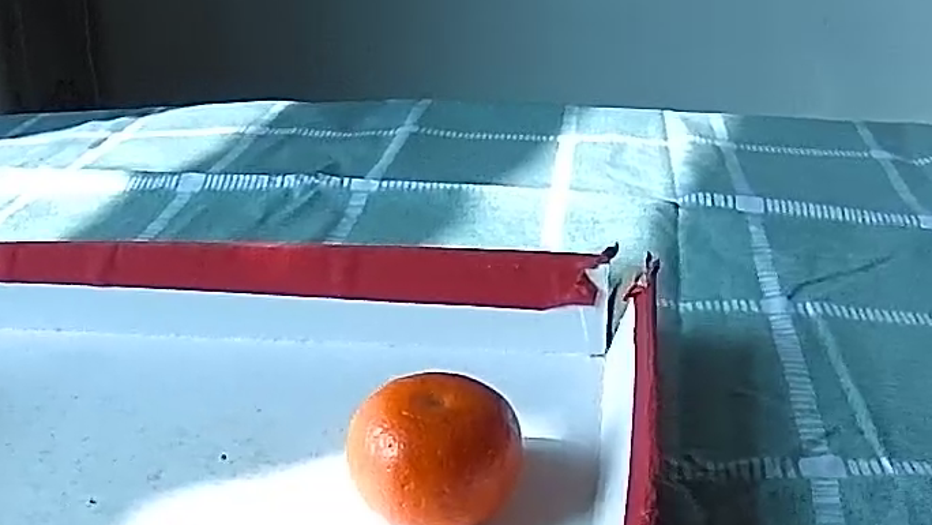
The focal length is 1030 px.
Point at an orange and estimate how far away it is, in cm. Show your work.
Position in the image: (433, 442)
Edges: (350, 475), (519, 432)
Span in the image = √((519 - 350)² + (475 - 432)²) = 174 px
True span ≈ 4.3 cm
Depth = focal length × true span / span in the image = 1030 × 4.3 / 174 = 25.5 cm
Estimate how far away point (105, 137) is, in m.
0.598
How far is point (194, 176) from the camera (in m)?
0.496
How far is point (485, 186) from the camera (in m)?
0.479
